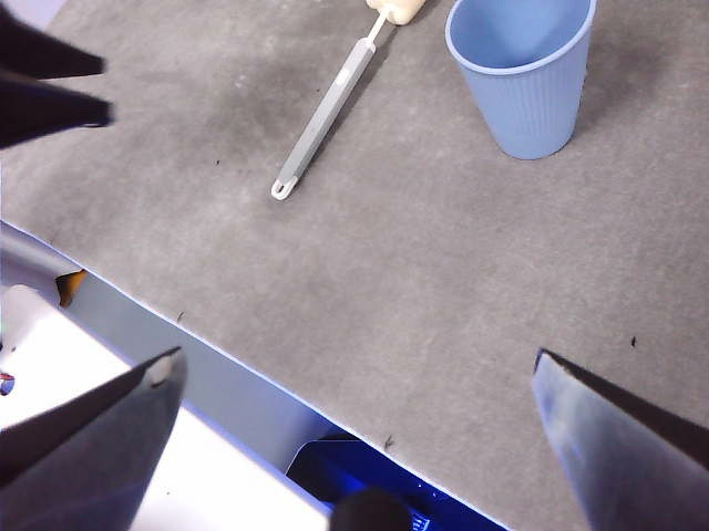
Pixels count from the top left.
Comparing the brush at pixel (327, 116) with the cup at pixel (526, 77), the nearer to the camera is the cup.
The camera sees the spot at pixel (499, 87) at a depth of 11 inches.
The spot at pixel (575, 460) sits 4 inches from the camera.
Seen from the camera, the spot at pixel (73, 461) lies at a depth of 3 inches.
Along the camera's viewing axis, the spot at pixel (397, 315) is 14 inches out.
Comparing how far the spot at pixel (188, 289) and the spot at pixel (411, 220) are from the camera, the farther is the spot at pixel (188, 289).
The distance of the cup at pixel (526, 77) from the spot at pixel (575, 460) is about 9 inches.
